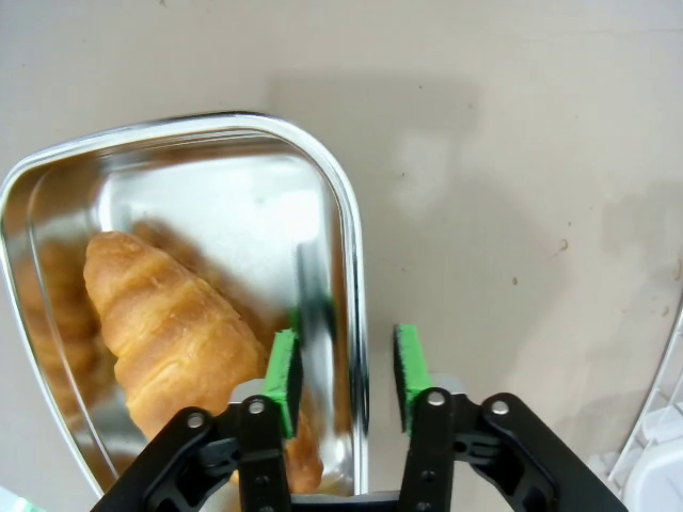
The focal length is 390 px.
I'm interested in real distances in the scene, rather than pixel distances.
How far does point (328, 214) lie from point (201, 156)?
0.181 feet

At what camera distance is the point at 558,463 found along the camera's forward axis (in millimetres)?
72

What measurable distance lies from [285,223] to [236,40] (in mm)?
75

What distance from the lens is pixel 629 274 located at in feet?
0.48

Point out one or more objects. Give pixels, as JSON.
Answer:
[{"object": "steel tin", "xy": [213, 118]}]

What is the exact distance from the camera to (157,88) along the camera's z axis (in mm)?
132

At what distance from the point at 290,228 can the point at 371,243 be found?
0.03 metres

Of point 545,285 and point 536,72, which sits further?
point 545,285

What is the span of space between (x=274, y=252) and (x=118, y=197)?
0.07m

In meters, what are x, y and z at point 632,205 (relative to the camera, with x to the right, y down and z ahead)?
(0.128, -0.026, 0.136)

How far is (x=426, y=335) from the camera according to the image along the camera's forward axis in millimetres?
160

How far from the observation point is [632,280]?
147 mm

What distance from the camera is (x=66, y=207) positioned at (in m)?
0.14

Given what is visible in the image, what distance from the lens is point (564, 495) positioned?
63 millimetres

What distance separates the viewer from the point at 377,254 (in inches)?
5.90

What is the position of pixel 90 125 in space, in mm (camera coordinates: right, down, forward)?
(-110, -61, 137)

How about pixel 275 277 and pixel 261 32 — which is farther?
pixel 275 277
